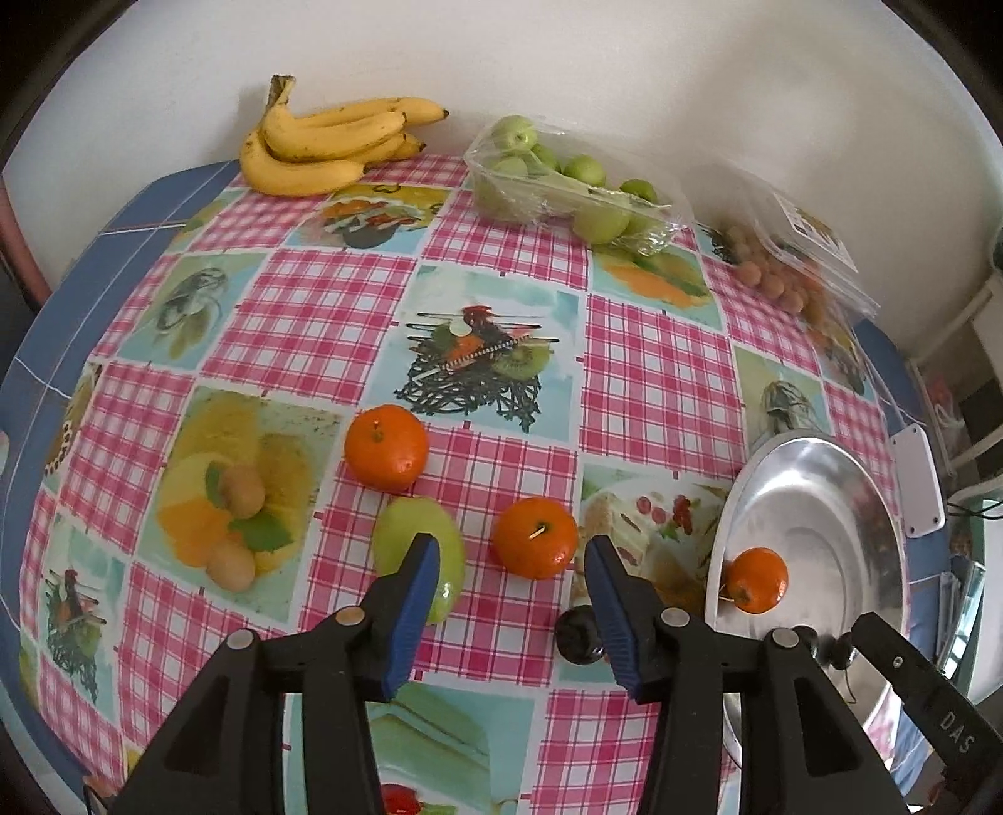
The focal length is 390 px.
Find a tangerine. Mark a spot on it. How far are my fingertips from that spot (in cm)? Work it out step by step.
Where the fingertips would meet: pixel (507, 541), depth ~ 13.1 cm
Tangerine: pixel (533, 538), depth ~ 15.3 cm
Forward = object depth - fingertip depth = 15.3 - 13.1 = 2.2 cm
Right of the fingertips ~ 1.1 cm
Down from the fingertips ~ 0.5 cm
Straight-line distance = sqrt(forward**2 + right**2 + down**2) = sqrt(2.2**2 + 1.1**2 + 0.5**2) = 2.5 cm
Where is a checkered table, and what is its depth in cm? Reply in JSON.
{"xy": [651, 363], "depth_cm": 23.7}
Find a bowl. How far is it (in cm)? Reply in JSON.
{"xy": [809, 501], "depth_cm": 21.1}
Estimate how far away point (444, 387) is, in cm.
20.9
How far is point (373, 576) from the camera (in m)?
0.162
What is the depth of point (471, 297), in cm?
23.7
